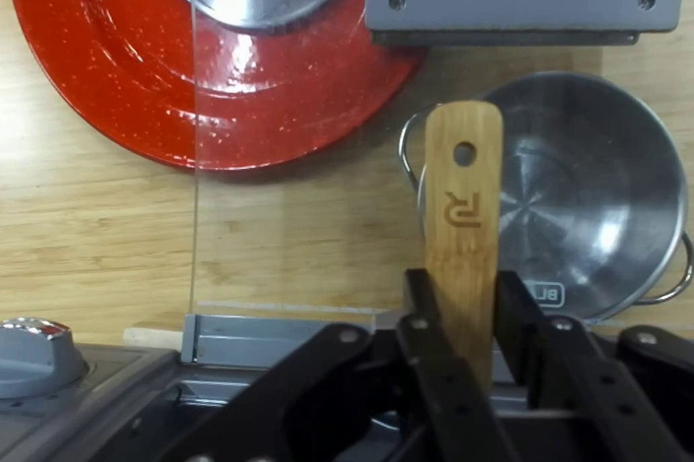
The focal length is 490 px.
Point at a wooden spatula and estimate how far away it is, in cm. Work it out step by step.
Position in the image: (465, 123)
Endpoints: (425, 246), (497, 246)
Span in the image = 497 - 425 = 72 px
Actual span ≈ 2.4 cm
Depth = focal length · actual span / span in the image = 490 · 2.4 / 72 = 16.3 cm
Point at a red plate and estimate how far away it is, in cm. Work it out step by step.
Position in the image: (294, 84)
Endpoints: (54, 84), (402, 84)
Span in the image = 402 - 54 = 348 px
Actual span ≈ 19.5 cm
Depth = focal length · actual span / span in the image = 490 · 19.5 / 348 = 27.5 cm
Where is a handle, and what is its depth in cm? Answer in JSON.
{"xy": [647, 301], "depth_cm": 24.3}
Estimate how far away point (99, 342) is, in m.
0.30
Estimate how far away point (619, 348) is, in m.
0.12
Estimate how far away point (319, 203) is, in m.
0.29
